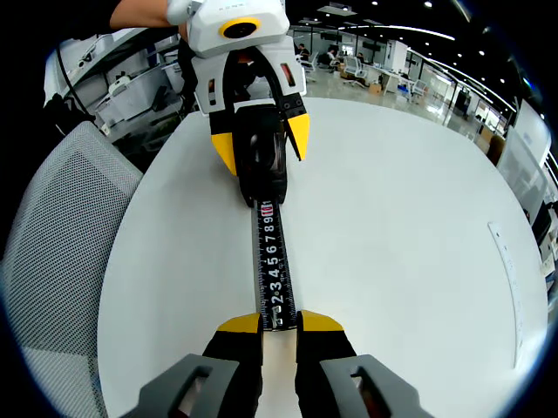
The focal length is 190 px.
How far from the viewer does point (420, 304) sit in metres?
0.12

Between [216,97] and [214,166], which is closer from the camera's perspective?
[216,97]

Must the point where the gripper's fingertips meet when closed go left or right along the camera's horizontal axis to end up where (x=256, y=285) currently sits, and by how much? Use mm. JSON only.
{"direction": "left", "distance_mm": 23}

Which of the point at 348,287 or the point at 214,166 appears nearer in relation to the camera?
the point at 348,287

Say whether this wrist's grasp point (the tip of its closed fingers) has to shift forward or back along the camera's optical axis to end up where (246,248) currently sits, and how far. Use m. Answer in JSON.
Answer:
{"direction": "forward", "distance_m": 0.033}

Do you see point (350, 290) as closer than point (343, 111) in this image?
Yes

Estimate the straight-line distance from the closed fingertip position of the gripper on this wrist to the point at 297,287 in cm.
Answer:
1.9

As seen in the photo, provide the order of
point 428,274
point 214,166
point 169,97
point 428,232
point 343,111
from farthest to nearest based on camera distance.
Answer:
point 169,97, point 343,111, point 214,166, point 428,232, point 428,274

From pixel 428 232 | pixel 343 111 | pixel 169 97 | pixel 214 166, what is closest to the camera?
pixel 428 232

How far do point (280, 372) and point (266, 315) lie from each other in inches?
1.91

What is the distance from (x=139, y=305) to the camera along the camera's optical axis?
0.12 m

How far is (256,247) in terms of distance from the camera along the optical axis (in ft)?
0.52

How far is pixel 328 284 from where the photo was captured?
138mm

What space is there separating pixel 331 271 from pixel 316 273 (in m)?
0.01

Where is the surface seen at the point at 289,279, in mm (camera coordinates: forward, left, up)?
(125, -6, -40)

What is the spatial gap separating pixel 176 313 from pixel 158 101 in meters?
1.24

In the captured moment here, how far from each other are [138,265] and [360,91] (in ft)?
14.13

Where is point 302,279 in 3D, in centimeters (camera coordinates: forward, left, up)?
(14.2, -1.8, -4.6)

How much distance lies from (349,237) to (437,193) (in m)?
0.18

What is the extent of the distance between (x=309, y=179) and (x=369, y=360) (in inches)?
7.34

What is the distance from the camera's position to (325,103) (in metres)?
0.39

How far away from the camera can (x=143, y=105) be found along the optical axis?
2.618 ft

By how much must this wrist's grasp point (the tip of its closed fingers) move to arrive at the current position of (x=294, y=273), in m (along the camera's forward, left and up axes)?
(0.019, -0.007, 0.020)

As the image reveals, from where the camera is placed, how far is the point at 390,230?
0.538 ft

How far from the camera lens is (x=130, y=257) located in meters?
0.15

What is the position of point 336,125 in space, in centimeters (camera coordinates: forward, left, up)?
(29.1, -10.3, 17.5)

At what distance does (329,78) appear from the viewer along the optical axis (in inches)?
124.36
